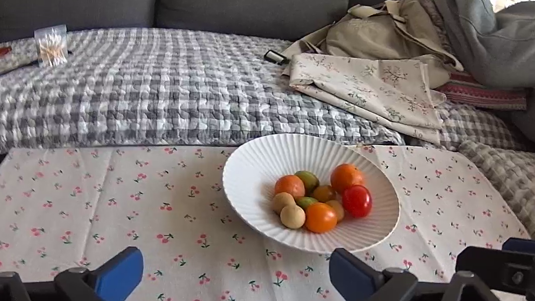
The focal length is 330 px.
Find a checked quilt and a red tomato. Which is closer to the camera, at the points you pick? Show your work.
Checked quilt: at (153, 99), depth ≈ 48.3 cm
Red tomato: at (357, 200), depth ≈ 34.9 cm
Depths: 34.9 < 48.3
Answer: red tomato
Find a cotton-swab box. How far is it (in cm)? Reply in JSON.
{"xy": [51, 46], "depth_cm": 55.4}
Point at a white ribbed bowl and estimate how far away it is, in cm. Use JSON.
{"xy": [254, 164], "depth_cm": 41.2}
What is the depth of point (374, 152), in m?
0.483
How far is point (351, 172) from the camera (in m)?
0.374
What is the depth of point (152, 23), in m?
0.881
